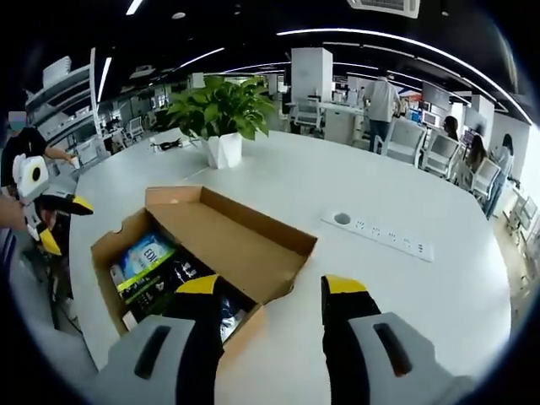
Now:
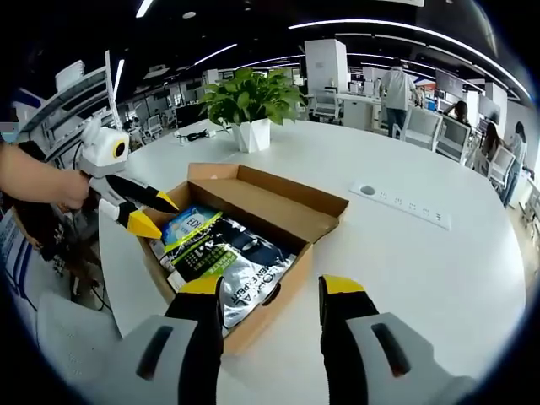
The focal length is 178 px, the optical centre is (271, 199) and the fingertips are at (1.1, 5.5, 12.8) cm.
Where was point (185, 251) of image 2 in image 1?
[137, 290]
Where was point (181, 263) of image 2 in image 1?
[134, 304]
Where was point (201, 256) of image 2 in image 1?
[151, 299]
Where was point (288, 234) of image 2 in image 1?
[237, 290]
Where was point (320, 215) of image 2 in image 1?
[284, 255]
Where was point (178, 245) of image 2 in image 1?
[132, 283]
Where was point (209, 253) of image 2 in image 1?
[159, 297]
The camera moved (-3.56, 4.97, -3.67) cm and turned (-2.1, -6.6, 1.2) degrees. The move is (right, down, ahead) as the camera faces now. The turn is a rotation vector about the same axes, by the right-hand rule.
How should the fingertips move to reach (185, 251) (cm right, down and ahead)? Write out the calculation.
In image 1: (137, 290)
Lens distortion: too large to triangulate
Depth ≈ 23.3 cm
Right of the camera ≈ -12.6 cm
Down from the camera ≈ 7.6 cm
From the fingertips = (right, down, depth) − fingertips = (-12.6, 7.6, 23.3) − (1.1, 5.5, 12.8) = (-13.7, 2.1, 10.5) cm
Between the fingers? no
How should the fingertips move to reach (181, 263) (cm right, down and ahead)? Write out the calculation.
In image 1: (134, 304)
Lens distortion: too large to triangulate
Depth ≈ 21.6 cm
Right of the camera ≈ -12.5 cm
Down from the camera ≈ 9.0 cm
From the fingertips = (right, down, depth) − fingertips = (-12.5, 9.0, 21.6) − (1.1, 5.5, 12.8) = (-13.6, 3.5, 8.8) cm
Between the fingers? no
